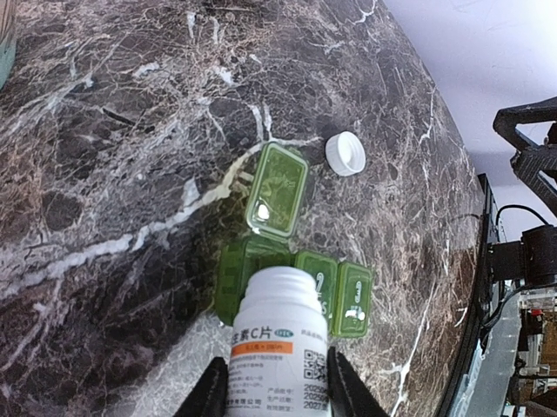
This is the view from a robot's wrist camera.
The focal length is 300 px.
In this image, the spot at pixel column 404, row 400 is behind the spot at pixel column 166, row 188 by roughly 8 cm.
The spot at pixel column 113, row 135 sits 12 cm from the camera.
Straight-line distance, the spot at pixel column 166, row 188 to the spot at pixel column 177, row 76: 6 cm.
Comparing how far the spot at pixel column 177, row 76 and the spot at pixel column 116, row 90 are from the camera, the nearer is the spot at pixel column 116, row 90.
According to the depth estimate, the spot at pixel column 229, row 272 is 12 cm from the camera.
